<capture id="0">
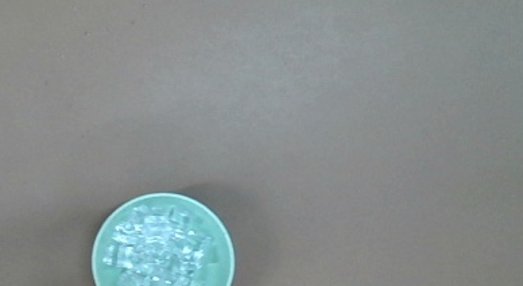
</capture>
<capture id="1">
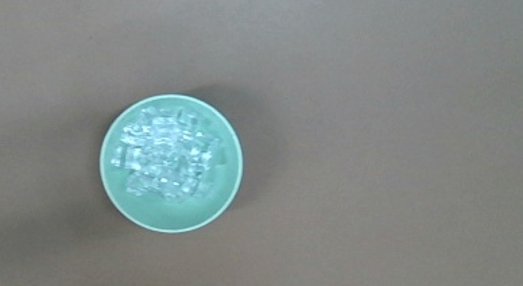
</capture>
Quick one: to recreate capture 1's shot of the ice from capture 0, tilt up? no
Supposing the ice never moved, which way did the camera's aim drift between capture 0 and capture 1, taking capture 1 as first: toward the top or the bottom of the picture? the top
